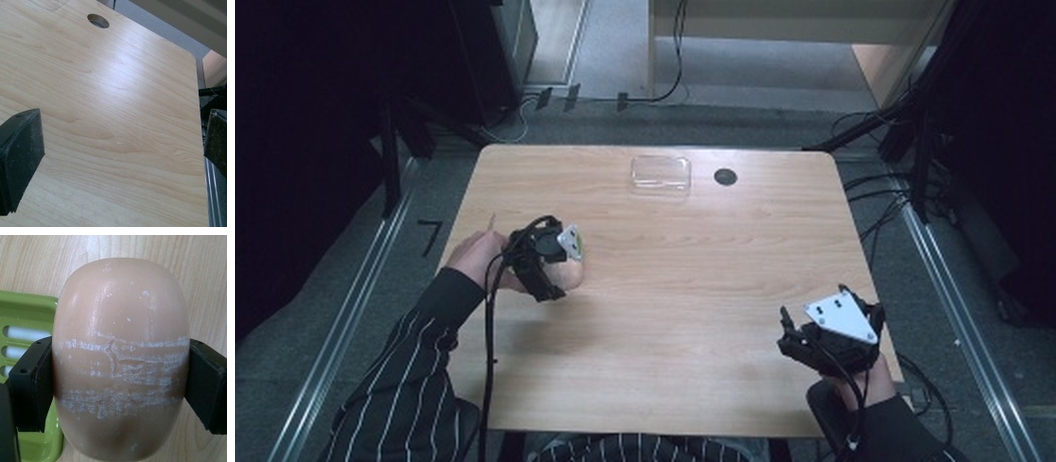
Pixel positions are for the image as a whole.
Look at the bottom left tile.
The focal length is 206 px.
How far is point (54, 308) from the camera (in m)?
0.141
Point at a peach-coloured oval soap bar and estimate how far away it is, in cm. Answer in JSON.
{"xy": [119, 352], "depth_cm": 6.9}
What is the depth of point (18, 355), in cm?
17.7
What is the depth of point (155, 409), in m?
0.074
